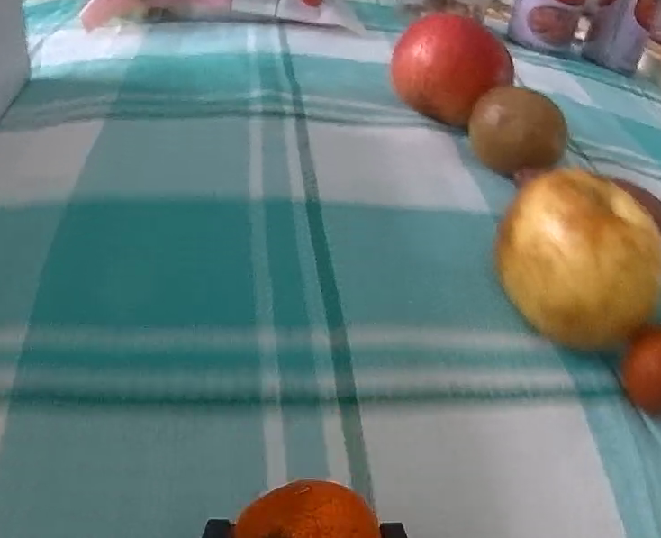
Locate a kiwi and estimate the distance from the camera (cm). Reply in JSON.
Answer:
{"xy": [518, 128], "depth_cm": 24.8}

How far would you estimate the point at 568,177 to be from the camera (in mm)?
181

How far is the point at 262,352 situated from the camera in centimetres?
16.7

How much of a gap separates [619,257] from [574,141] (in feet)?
0.657

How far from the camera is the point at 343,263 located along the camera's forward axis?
0.663ft

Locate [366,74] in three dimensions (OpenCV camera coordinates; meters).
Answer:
(0.024, -0.128, 0.347)

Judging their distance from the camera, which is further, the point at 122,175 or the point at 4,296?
the point at 122,175

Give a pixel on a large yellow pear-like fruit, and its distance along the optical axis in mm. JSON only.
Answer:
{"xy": [582, 256], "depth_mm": 162}

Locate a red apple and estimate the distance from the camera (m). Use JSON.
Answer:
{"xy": [450, 68], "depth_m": 0.272}

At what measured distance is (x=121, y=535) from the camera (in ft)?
0.384

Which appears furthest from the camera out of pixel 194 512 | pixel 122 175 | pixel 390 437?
pixel 122 175

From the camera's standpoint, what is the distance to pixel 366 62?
36.4 cm

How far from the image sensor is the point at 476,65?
27.1 cm

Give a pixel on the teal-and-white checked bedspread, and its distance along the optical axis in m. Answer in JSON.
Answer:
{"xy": [146, 305], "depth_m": 0.174}

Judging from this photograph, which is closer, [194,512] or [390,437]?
[194,512]

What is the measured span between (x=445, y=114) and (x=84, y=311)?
0.212 meters

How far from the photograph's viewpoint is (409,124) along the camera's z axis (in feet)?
0.979

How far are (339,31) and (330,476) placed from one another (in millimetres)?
365

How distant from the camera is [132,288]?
0.179m

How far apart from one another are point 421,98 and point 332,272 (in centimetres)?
14.3

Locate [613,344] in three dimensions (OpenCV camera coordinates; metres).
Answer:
(0.098, 0.022, 0.174)
